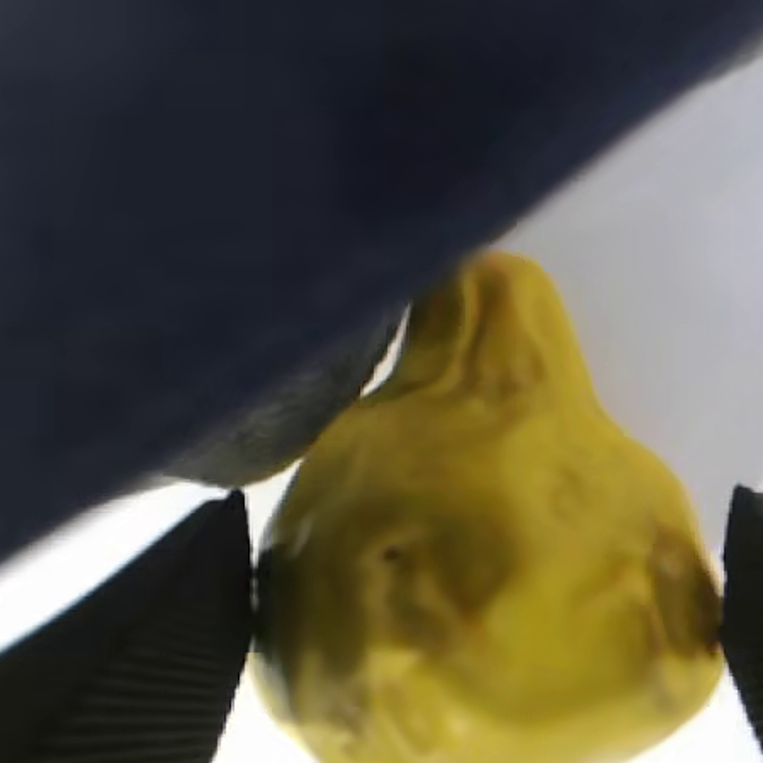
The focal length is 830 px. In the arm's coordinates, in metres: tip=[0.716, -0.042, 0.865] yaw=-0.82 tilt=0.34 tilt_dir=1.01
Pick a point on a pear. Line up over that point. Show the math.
Pear: at (490, 646)
Going straight down, the gripper lands at: (485, 551)
Offset right in the image ~ 0.002 m
Offset up in the image ~ -0.007 m
Image right, in the arm's axes = (cos(yaw), sin(yaw)) = (cos(-0.82), sin(-0.82)) = (0.682, -0.731)
Image up, in the arm's axes = (-sin(yaw), cos(yaw)) = (0.731, 0.682)
Move = offset right * image right + offset up * image up = 0.002 * (0.682, -0.731) + (-0.007) * (0.731, 0.682) = (-0.004, -0.006) m
Goal = tip + move = (0.716, -0.042) + (-0.004, -0.006) = (0.712, -0.048) m
Length of the move = sqrt((-0.004)**2 + (-0.006)**2) = 0.007 m
Lined up before the move (within 0.02 m)? 0.007 < 0.02, so yes
